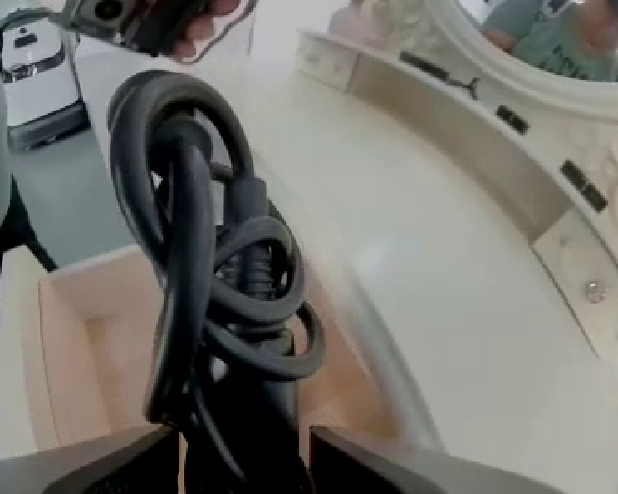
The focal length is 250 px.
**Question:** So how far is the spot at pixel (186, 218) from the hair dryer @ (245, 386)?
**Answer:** It's about 5.7 cm.

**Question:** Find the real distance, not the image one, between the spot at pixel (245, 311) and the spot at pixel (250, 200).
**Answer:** Around 4.8 cm, point to point.

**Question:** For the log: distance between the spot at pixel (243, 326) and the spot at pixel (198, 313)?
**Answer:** It comes to 2.2 cm.

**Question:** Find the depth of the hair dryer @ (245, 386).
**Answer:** About 7.3 cm.

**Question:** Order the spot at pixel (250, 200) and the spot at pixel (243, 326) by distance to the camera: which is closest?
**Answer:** The spot at pixel (243, 326) is the nearer one.

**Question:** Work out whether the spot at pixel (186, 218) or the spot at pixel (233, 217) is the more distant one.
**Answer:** The spot at pixel (233, 217) is farther.

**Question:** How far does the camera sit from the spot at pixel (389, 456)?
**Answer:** Close to 5.9 cm.

